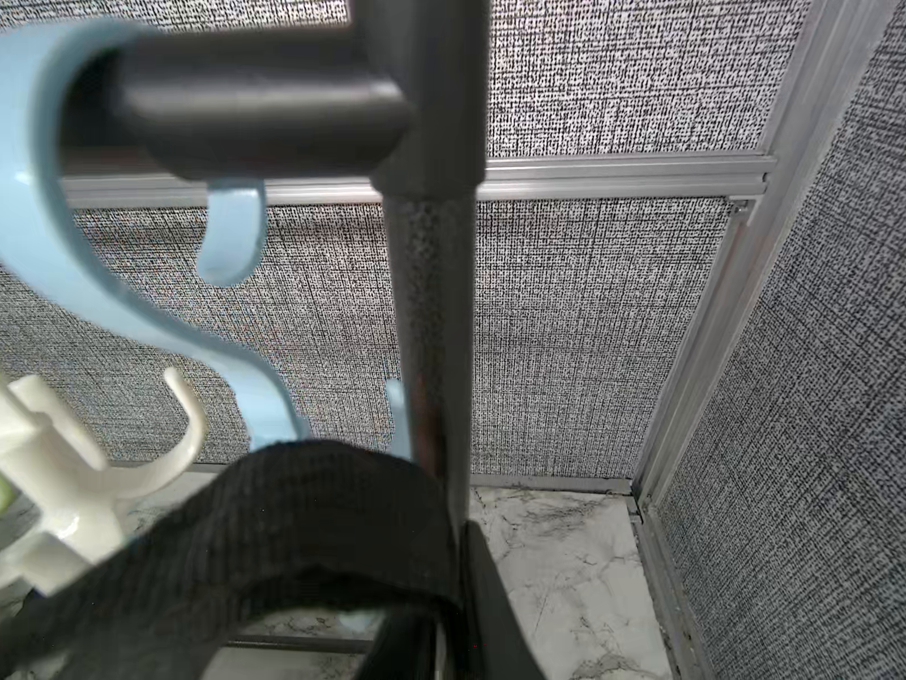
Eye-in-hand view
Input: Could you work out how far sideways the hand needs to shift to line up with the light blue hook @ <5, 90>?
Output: 2.0 inches to the left
